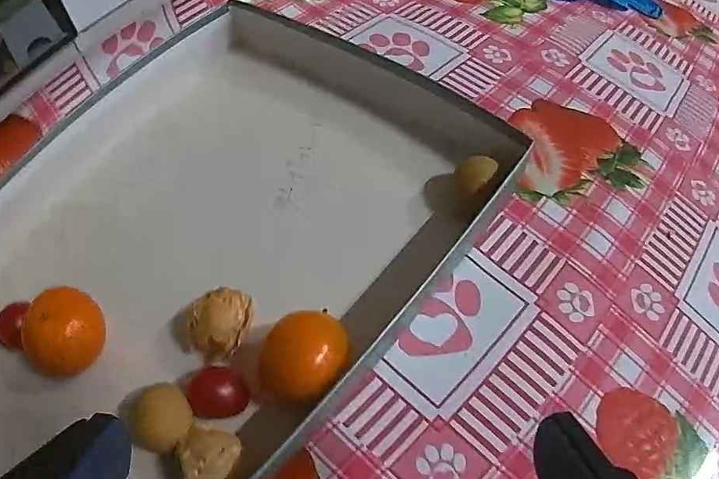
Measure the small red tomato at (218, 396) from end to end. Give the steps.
Real span ≈ 2.0 cm
Edges: (204, 368), (228, 416)
Apparent span = √((228 − 204)² + (416 − 368)²) = 54 px
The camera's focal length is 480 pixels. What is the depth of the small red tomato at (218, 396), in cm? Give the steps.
Depth = focal length × real span ÷ apparent span = 480 × 2.0 ÷ 54 = 17.8 cm
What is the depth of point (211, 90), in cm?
27.4
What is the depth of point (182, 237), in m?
0.227
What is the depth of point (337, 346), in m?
0.167
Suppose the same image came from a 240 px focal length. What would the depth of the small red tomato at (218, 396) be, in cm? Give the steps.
Depth = focal length × real span ÷ apparent span = 240 × 2.0 ÷ 54 = 8.9 cm
